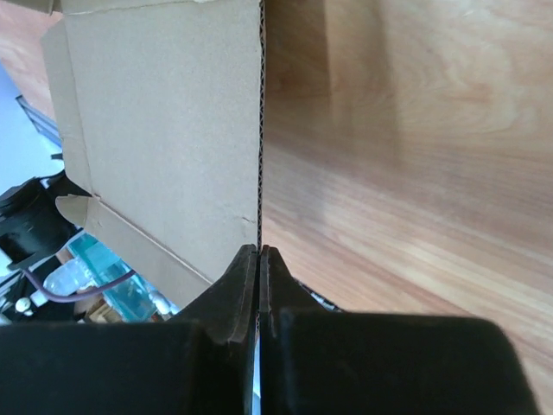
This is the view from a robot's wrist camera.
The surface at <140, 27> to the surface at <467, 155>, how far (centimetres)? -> 16.6
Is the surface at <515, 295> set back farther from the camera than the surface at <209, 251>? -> nope
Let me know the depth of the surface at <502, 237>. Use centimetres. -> 13.0
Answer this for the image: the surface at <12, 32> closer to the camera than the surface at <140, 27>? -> nope
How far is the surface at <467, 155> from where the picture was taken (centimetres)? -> 12.0
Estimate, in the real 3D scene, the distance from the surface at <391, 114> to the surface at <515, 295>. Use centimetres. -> 8.2
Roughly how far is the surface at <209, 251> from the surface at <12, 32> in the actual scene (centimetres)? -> 39.7
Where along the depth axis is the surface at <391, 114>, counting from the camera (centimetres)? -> 13.0
